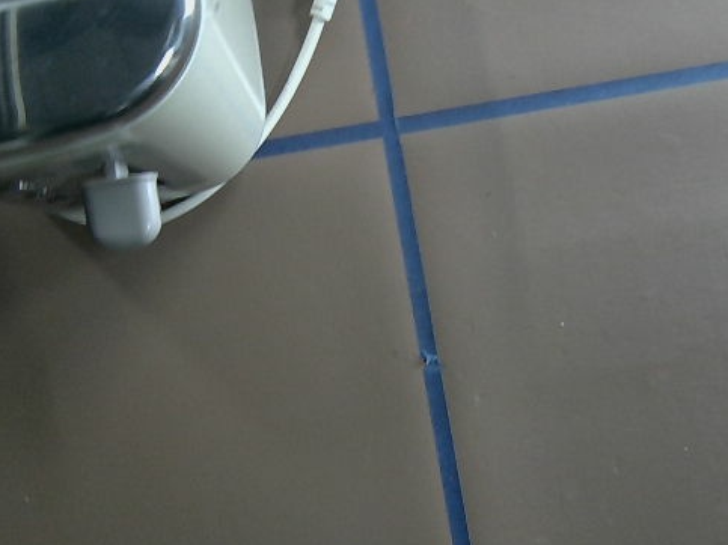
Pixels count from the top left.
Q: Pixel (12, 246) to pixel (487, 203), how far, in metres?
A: Just about 0.265 m.
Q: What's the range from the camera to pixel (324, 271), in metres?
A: Pixel (324, 271) sits about 0.391 m away.
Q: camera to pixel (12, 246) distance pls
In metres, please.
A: About 0.388 m from the camera.
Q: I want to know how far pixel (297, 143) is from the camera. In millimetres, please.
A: The camera is 392 mm from pixel (297, 143).
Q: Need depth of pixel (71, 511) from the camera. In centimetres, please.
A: Approximately 38.8 cm.
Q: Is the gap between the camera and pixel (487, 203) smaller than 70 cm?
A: Yes.
